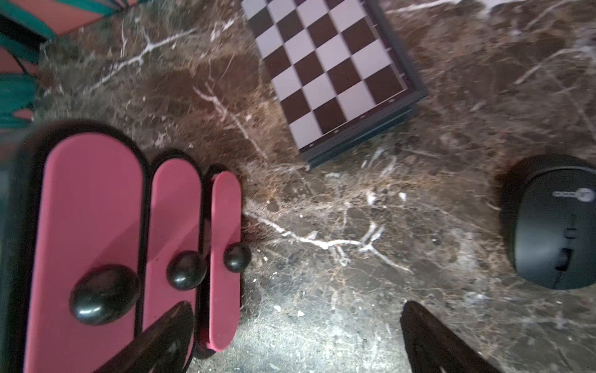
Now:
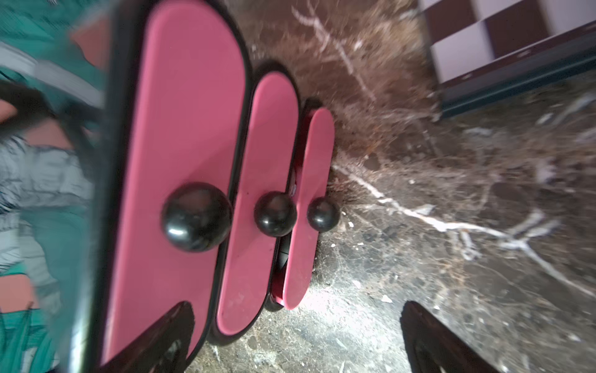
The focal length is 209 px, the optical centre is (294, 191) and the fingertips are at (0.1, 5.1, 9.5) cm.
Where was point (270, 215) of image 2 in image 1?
[181, 272]
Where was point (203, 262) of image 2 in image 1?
[118, 330]
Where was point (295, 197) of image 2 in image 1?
[208, 249]
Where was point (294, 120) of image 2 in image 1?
[197, 189]
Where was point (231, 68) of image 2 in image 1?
[127, 170]
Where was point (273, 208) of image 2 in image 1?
[182, 266]
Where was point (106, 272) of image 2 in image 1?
[12, 367]
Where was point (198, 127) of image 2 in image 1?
[101, 221]
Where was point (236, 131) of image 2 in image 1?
[139, 213]
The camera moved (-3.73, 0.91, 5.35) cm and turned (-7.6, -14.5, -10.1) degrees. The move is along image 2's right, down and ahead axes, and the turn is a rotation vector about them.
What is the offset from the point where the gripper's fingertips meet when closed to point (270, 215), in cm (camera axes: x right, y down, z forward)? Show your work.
Match in image 1: (181, 272)
Lens distortion: small
Without the rotation = (181, 272) rotated by (7.6, 14.5, 10.1) degrees = (236, 222)
Shift in x = 236 - 270 = -34 px
Pixels from centre = 236 - 294 = -58 px
Depth = (focal length × move right - pixels from centre × move ahead) / shift = (209 × (-3.73) - (-58) × 5.35) / (-34) = (-779.57 - (-310.3)) / (-34) = -469.27 / (-34) = 13.8 cm
Right of the camera ≈ -1.6 cm
Down from the camera ≈ 1.4 cm
From the fingertips = (right, down, depth) - fingertips = (-1.6, 1.4, 13.8) - (0.1, 5.1, 9.5) = (-1.7, -3.7, 4.3) cm
Between the fingers? no
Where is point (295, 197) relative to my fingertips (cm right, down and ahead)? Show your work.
Match in image 1: (208, 249)
Lens distortion: small
Without the rotation = (208, 249) rotated by (7.6, 14.5, 10.1) degrees = (261, 207)
Shift in x = 261 - 295 = -34 px
Pixels from centre = 261 - 294 = -33 px
Depth = (focal length × move right - pixels from centre × move ahead) / shift = (209 × (-3.73) - (-33) × 5.35) / (-34) = (-779.57 - (-176.55)) / (-34) = -603.02 / (-34) = 17.7 cm
Right of the camera = (x - centre x) × depth / focal length = (295 - 294) × 17.7 / 209 = 0.1 cm
Down from the camera = (y - centre y) × depth / focal length = (197 - 191) × 17.7 / 209 = 0.5 cm
From the fingertips = (right, down, depth) - fingertips = (0.1, 0.5, 17.7) - (0.1, 5.1, 9.5) = (0.0, -4.6, 8.2) cm
Between the fingers? no
